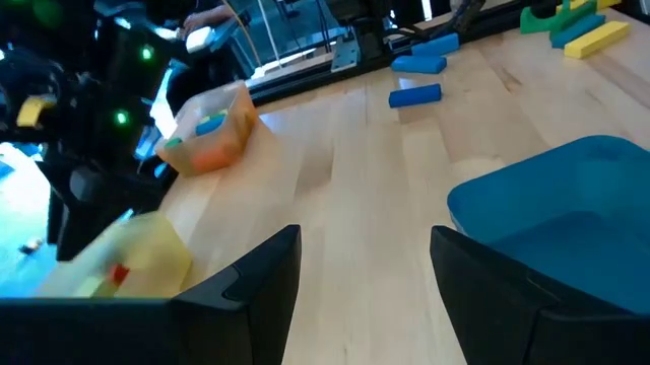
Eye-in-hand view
side shift to align with the orange tray at (208,137) (centimeters; positive means right): -19.1
fingertip plane to the orange tray at (208,137) (centimeters): 39.1
